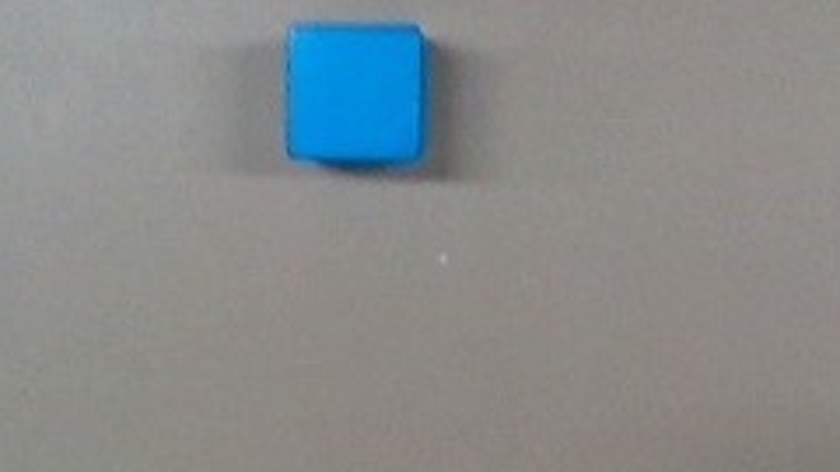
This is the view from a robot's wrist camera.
Looking at the picture, what's the actual width of the blue block at pixel x=355, y=71 in inches?
The real-world width of the blue block at pixel x=355, y=71 is close to 2.0 inches.

Depth to the blue block at pixel x=355, y=71, please. Report lengths in inches.
In this image, the depth of the blue block at pixel x=355, y=71 is roughly 19.4 inches.

